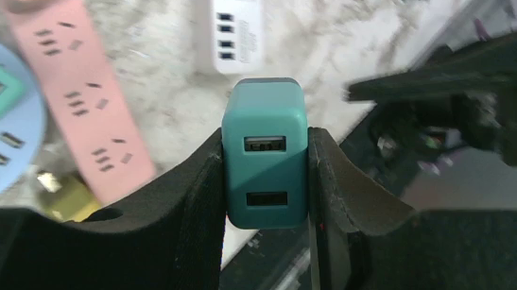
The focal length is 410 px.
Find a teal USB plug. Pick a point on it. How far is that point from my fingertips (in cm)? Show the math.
Where the fingertips would meet: at (270, 136), depth ≈ 14.9 cm
Teal USB plug: at (265, 123), depth ≈ 12.1 cm
Forward = object depth − fingertip depth = 12.1 − 14.9 = -2.8 cm
Right of the fingertips ≈ 0.0 cm
Down from the fingertips ≈ -0.7 cm
Distance = √(forward² + right² + down²) = √((-2.8)² + 0.0² + (-0.7)²) = 2.9 cm
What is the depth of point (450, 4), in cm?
60.2
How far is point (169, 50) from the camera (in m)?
0.33
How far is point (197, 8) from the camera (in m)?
0.34
